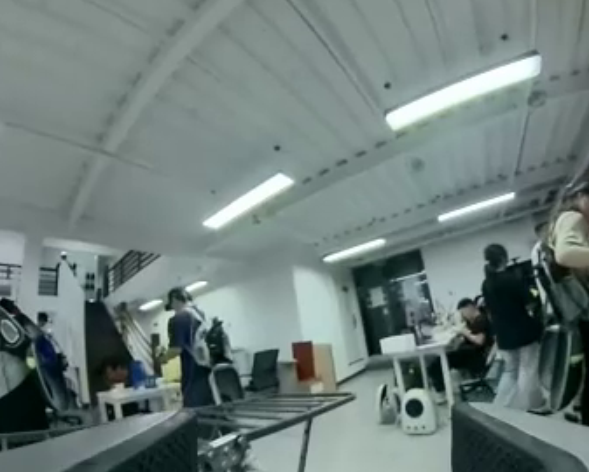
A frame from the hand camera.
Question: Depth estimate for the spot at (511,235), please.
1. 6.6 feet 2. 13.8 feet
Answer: 2

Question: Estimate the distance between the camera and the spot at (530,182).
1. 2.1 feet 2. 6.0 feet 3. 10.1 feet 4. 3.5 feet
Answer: 3

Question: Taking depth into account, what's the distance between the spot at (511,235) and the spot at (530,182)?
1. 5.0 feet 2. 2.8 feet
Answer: 1

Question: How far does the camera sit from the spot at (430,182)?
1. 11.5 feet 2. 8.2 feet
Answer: 1

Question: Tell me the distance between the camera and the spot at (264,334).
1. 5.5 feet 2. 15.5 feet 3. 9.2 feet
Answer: 2

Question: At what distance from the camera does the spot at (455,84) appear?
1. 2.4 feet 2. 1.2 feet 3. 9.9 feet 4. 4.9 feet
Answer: 4

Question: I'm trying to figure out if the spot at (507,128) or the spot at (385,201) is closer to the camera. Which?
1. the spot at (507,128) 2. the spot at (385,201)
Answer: 1

